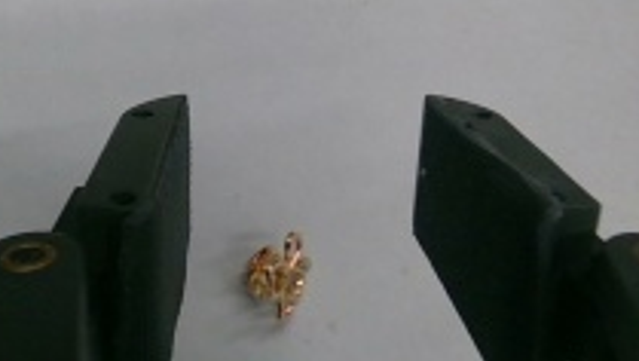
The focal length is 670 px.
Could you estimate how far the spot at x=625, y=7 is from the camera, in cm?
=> 22.5 cm
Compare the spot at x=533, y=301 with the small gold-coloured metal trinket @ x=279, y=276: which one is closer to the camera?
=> the spot at x=533, y=301
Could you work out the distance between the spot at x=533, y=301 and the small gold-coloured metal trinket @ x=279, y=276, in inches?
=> 2.8 in
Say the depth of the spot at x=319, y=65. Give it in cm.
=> 17.3 cm
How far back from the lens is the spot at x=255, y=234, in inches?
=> 6.0 in
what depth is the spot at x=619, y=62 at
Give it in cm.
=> 21.6 cm
